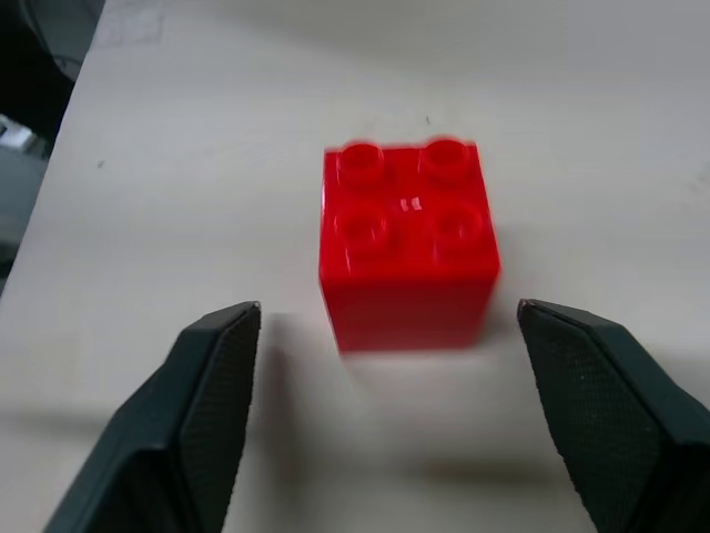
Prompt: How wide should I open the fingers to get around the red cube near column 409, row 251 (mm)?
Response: ~32 mm

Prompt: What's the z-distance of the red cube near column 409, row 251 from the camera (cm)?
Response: ~8.0 cm

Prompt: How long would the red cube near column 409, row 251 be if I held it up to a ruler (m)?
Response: ~0.045 m

